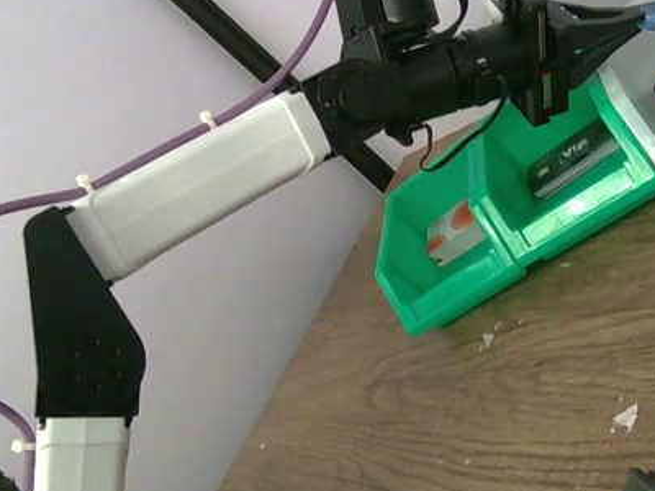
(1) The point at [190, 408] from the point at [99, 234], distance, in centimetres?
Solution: That's roughly 46.9 centimetres.
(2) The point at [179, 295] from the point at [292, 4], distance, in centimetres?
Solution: That's roughly 41.2 centimetres.
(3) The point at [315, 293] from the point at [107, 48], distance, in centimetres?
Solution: That's roughly 43.9 centimetres.
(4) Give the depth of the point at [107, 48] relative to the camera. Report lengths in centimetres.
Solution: 84.6 centimetres from the camera.
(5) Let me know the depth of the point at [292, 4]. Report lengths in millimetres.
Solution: 858 millimetres or so.
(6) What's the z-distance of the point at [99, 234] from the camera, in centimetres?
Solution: Somewhere near 39.1 centimetres.
